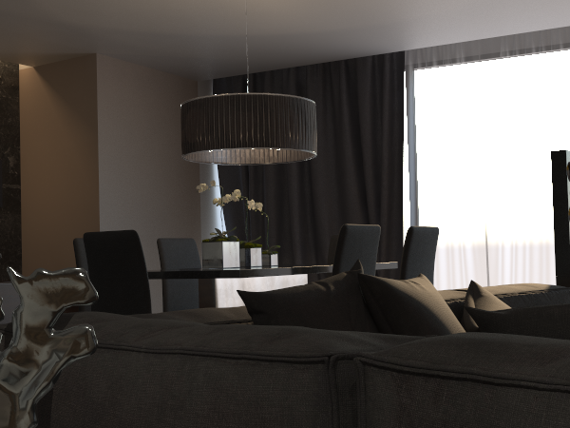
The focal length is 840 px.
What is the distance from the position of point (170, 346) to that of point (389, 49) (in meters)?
5.73

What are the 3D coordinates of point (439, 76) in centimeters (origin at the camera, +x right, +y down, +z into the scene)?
(136, -121, 728)

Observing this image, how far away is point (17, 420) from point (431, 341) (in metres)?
0.54

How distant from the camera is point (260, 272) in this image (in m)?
4.15

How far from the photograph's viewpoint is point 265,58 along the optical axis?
7143 mm

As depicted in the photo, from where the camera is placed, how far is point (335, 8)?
5.71 meters

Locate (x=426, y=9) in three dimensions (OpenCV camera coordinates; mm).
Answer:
(981, -1420, 5755)

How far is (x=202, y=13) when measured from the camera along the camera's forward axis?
5817mm

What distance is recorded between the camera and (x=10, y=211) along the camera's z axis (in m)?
7.30

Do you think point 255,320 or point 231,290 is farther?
point 231,290

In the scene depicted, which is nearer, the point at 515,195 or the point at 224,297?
the point at 224,297

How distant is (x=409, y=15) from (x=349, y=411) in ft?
16.6

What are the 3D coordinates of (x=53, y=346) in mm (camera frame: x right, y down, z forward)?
(-252, 145, 933)

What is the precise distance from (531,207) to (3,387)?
6277 millimetres

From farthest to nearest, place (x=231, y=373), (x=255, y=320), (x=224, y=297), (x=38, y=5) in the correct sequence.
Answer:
(x=38, y=5) → (x=224, y=297) → (x=255, y=320) → (x=231, y=373)

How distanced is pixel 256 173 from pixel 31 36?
8.03 ft

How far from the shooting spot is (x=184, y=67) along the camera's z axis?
24.3 ft

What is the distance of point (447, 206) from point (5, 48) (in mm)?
3826

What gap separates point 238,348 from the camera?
1.37 m

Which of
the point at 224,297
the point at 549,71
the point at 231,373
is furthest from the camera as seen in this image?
the point at 549,71

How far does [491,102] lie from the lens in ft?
23.0

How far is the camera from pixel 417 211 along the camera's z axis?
7.33 m

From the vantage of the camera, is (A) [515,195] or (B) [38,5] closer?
(B) [38,5]
